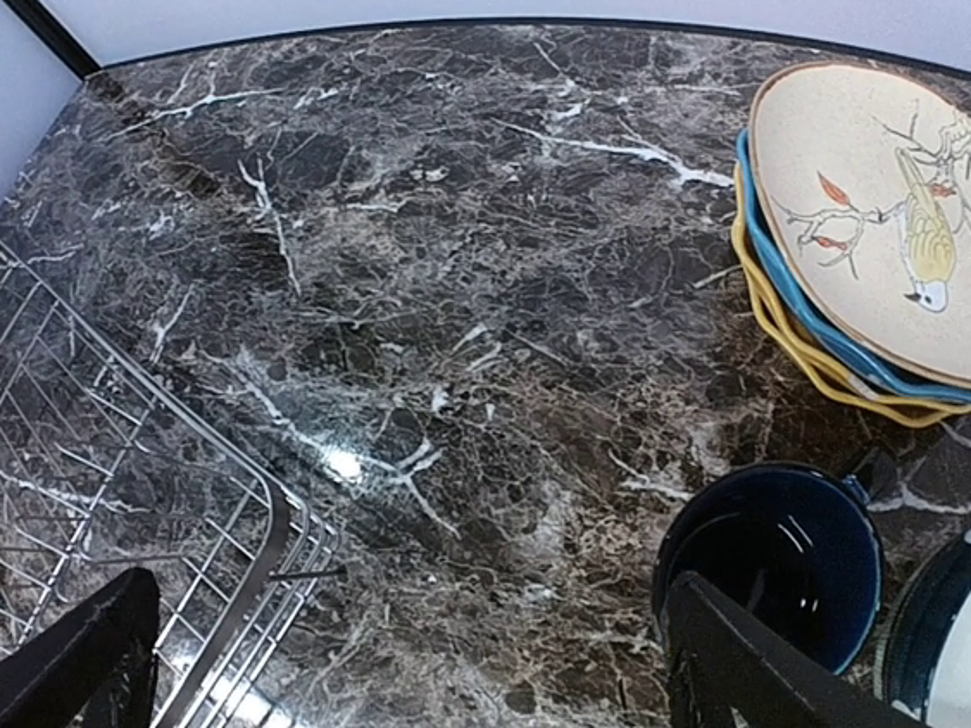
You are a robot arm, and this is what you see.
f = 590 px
The dark blue mug stays where it is. Does the dish rack at column 102, row 478 need to be moved left or right to reach it?
a) right
b) left
a
Which way, closer to the camera or farther from it, must the dark blue mug be carried to arrive at the dish rack at column 102, row 478?
a) farther
b) closer
a
